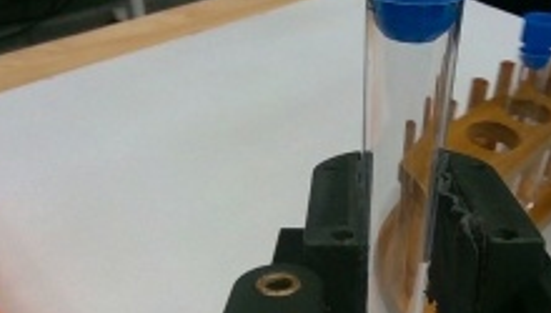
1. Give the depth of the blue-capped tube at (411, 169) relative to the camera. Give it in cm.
7.5
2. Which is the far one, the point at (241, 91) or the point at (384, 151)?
point at (241, 91)
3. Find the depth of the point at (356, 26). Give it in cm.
50.6
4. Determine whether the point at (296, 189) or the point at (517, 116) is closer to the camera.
point at (517, 116)
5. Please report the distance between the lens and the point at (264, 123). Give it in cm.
37.6
